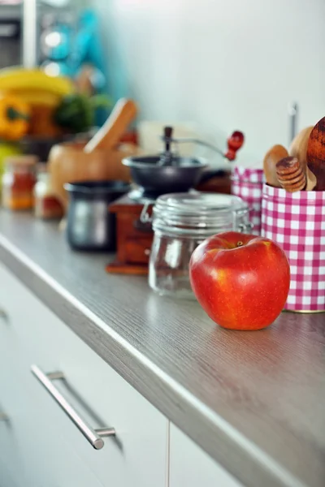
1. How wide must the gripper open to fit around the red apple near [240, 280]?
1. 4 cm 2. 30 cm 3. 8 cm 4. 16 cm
3
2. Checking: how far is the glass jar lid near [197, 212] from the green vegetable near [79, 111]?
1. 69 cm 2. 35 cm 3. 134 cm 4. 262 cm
1
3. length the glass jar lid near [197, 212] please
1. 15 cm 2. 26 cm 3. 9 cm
3
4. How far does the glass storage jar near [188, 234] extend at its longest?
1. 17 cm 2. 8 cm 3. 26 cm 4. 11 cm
4
